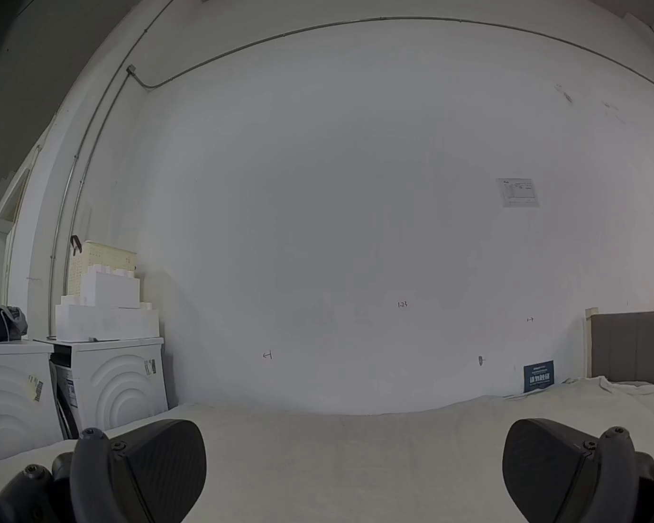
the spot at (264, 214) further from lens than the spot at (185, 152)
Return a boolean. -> False
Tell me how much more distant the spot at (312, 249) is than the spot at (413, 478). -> 0.81 m.
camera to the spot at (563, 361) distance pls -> 0.89 m.
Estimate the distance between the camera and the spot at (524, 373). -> 0.94 m.
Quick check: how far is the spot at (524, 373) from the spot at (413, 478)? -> 0.85 m.
